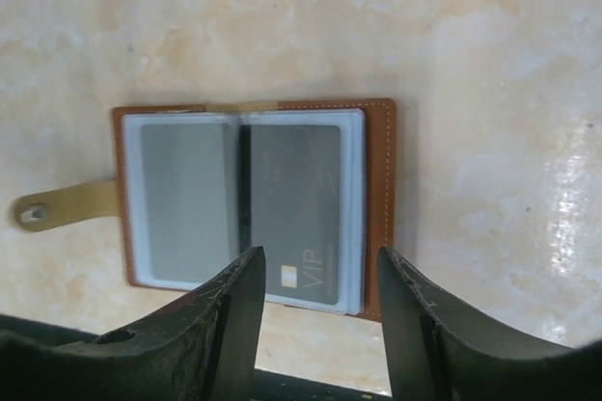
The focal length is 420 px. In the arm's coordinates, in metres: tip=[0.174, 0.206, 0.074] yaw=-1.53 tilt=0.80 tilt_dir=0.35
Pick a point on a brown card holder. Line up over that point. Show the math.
Brown card holder: at (49, 209)
Where the gripper would land: (352, 230)
Gap right in the picture ≈ -0.178 m
Gap up in the picture ≈ 0.003 m
Picture right, in the arm's axes = (cos(yaw), sin(yaw)) = (cos(-1.53), sin(-1.53)) = (0.041, -0.999)
Picture up, in the arm's axes = (-sin(yaw), cos(yaw)) = (0.999, 0.041)
Move = gap right × picture right + gap up × picture up = -0.178 × (0.041, -0.999) + 0.003 × (0.999, 0.041) = (-0.004, 0.178) m
Goal = tip + move = (0.174, 0.206) + (-0.004, 0.178) = (0.170, 0.384) m
Distance to move = √((-0.004)² + 0.178²) = 0.178 m
Lined up to begin with (within 0.02 m)? 0.178 ≥ 0.02, so no
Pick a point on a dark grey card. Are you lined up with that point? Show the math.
Dark grey card: at (293, 150)
Where the gripper would land: (352, 230)
Gap right in the picture ≈ -0.030 m
Gap up in the picture ≈ 0.037 m
Picture right, in the arm's axes = (cos(yaw), sin(yaw)) = (cos(-1.53), sin(-1.53)) = (0.041, -0.999)
Picture up, in the arm's axes = (-sin(yaw), cos(yaw)) = (0.999, 0.041)
Move = gap right × picture right + gap up × picture up = -0.030 × (0.041, -0.999) + 0.037 × (0.999, 0.041) = (0.036, 0.031) m
Goal = tip + move = (0.174, 0.206) + (0.036, 0.031) = (0.210, 0.237) m
Distance to move = √(0.036² + 0.031²) = 0.048 m
Lined up (within 0.02 m)? 0.048 ≥ 0.02, so no
